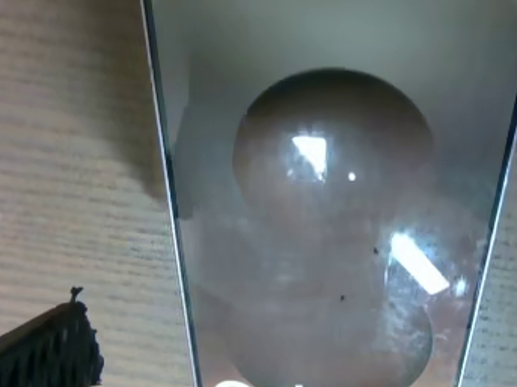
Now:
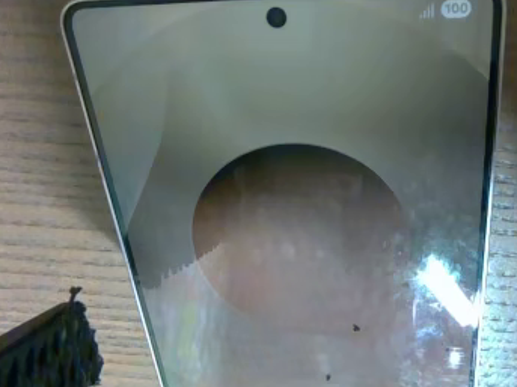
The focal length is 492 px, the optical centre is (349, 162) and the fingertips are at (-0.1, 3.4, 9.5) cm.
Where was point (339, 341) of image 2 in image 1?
[357, 263]
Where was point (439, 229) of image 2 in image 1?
[465, 165]
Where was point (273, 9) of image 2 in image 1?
out of view
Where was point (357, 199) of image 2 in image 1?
[392, 130]
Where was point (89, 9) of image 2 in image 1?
out of view
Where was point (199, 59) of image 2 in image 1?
out of view
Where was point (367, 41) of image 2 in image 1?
out of view
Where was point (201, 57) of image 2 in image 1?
out of view
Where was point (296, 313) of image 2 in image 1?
[320, 232]
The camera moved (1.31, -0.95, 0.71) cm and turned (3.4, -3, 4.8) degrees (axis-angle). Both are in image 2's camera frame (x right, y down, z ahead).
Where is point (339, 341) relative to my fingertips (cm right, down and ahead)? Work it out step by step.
In image 1: (357, 263)
Lens distortion: small
Corrected for the turn = (357, 263) rotated by (-3.4, 3, -4.8) degrees = (393, 292)
Shift in x = 393 − 339 = 54 px
Pixels from centre = 393 − 349 = 44 px
Depth = (focal length × move right − pixels from centre × move ahead) ÷ shift = (492 × 1.31 − 44 × 0.71) ÷ 54 = (644.52 − 31.24) ÷ 54 = 613.28 ÷ 54 = 11.4 cm
Right of the camera = (x − centre x) × depth ÷ focal length = (339 − 349) × 11.4 ÷ 492 = -0.2 cm
Down from the camera = (y − centre y) × depth ÷ focal length = (341 − 162) × 11.4 ÷ 492 = 4.1 cm
Offset = (right, down, depth) − fingertips = (-0.2, 4.1, 11.4) − (-0.1, 3.4, 9.5) = (-0.1, 0.7, 1.9) cm
Between the fingers? maybe
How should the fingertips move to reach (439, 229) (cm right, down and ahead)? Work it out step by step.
In image 1: (465, 165)
Lens distortion: small
Corrected for the turn = (465, 165) rotated by (-3.4, 3, -4.8) degrees = (494, 183)
Shift in x = 494 − 439 = 55 px
Pixels from centre = 494 − 349 = 145 px
Depth = (focal length × move right − pixels from centre × move ahead) ÷ shift = (492 × 1.31 − 145 × 0.71) ÷ 55 = (644.52 − 102.95) ÷ 55 = 541.57 ÷ 55 = 9.8 cm
Right of the camera = (x − centre x) × depth ÷ focal length = (439 − 349) × 9.8 ÷ 492 = 1.8 cm
Down from the camera = (y − centre y) × depth ÷ focal length = (229 − 162) × 9.8 ÷ 492 = 1.3 cm
Offset = (right, down, depth) − fingertips = (1.8, 1.3, 9.8) − (-0.1, 3.4, 9.5) = (1.9, -2.1, 0.3) cm
Between the fingers? maybe
